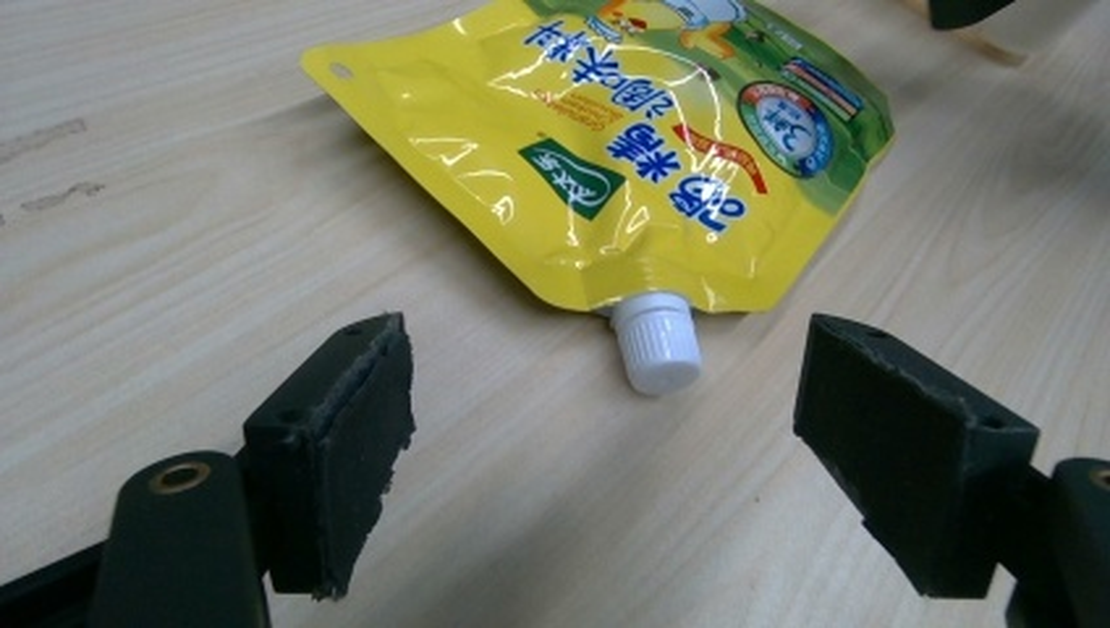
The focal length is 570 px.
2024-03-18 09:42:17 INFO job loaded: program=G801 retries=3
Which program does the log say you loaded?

G801

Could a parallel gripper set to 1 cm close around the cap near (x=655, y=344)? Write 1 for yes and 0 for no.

0

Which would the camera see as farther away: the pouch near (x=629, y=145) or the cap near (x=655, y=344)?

the pouch

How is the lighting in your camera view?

Somewhat dim, with glossy reflections

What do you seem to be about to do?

Probably grasp the yellow packet

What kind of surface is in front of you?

It is a pale surface with a wood-grain pattern.

